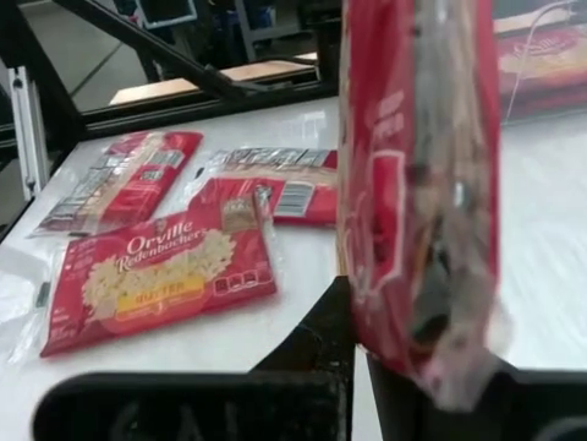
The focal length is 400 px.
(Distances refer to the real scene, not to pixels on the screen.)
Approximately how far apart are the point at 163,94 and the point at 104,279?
36.4 cm

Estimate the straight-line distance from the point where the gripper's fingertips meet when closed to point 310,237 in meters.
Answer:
0.197

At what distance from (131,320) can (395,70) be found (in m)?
0.249

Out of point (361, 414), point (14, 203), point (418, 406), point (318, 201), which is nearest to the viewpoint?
point (418, 406)

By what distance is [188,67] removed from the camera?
0.459m

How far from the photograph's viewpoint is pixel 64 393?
0.118 feet

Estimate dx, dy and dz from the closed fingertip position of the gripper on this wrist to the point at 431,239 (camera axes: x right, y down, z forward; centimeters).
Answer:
(0.5, -1.6, -4.7)

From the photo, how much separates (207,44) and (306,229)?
230.7 cm

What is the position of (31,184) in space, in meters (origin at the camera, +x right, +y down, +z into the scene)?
(-0.282, -0.039, 0.439)

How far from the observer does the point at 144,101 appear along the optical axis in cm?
54.0

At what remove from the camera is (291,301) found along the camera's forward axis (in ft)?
0.858

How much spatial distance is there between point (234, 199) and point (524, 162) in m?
0.247

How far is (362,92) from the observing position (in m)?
0.075

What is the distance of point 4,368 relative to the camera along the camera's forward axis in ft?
0.864

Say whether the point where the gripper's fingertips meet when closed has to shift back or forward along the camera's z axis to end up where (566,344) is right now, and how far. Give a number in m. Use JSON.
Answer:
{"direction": "forward", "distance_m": 0.096}

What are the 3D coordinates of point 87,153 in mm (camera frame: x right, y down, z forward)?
(-244, -79, 481)

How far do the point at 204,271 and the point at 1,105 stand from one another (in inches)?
120.01

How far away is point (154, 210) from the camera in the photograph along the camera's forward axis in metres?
0.366

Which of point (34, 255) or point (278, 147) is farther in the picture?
point (278, 147)

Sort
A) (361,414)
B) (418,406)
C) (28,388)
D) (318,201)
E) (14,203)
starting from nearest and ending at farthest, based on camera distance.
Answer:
(418,406), (361,414), (28,388), (318,201), (14,203)

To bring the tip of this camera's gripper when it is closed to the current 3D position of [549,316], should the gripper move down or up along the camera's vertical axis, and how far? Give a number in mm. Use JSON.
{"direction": "down", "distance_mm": 36}

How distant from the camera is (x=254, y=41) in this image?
96.37 inches

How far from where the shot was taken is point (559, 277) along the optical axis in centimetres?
23.6

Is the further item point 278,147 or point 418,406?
point 278,147

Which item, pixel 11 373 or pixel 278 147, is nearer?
pixel 11 373

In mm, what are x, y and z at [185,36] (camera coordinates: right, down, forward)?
(-603, -1032, 2241)

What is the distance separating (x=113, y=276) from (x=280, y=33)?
2.562m
